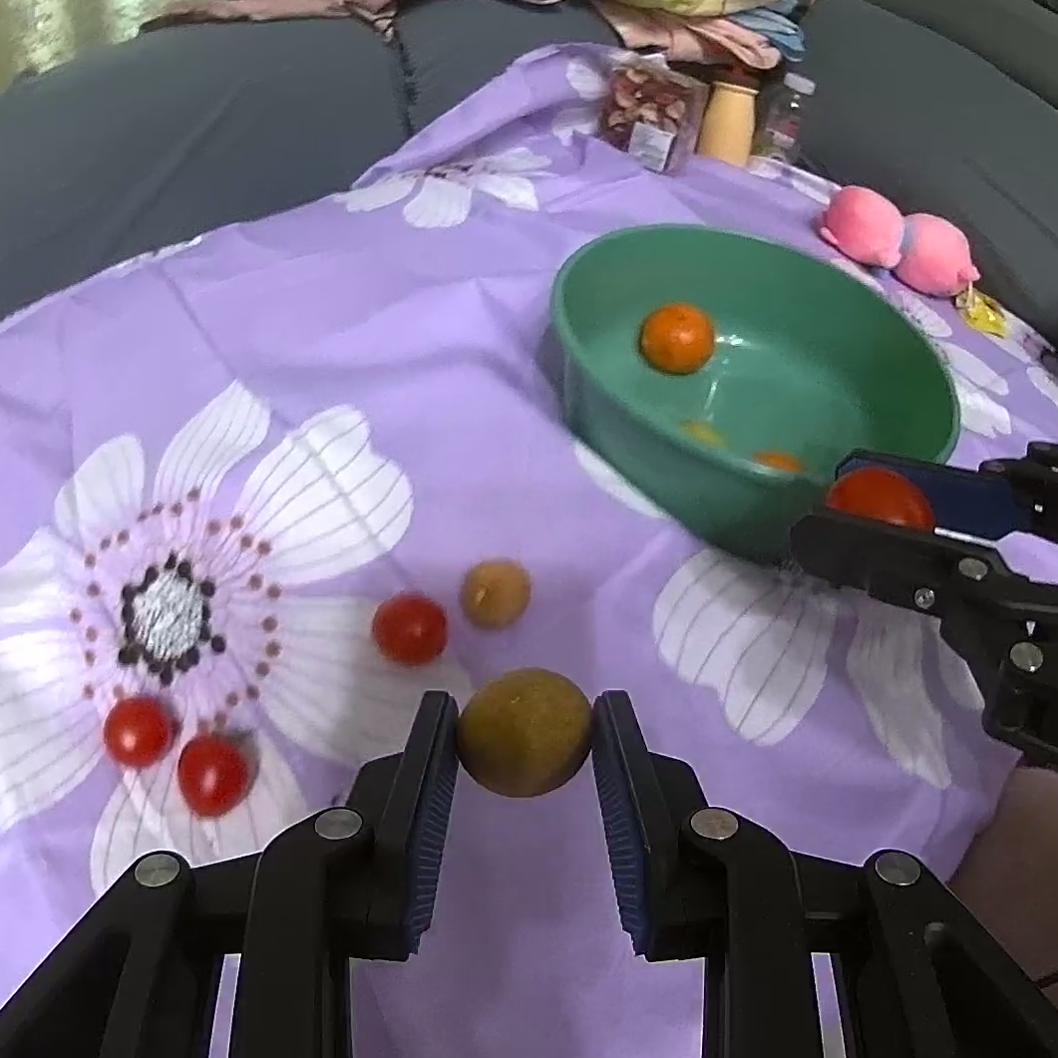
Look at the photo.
A hand reaching in from which edge of the photo is less likely to knock the purple cloth at pixel (185,467), left or right?
Answer: right
Which is horizontally closer to the image's right edge, the red tomato at pixel (408,624) or the orange at pixel (679,332)?
Answer: the orange
Suppose a robot must pull the green bowl at pixel (818,368), not push it, so it lines up with the image centre. Which side of the green bowl at pixel (818,368) should the gripper hold, right or left?
Answer: left
If this photo were printed on thin paper and held up to a light, would the orange at pixel (679,332) look to the left or right of the red tomato at pixel (408,624) when seen from the front?
Answer: right
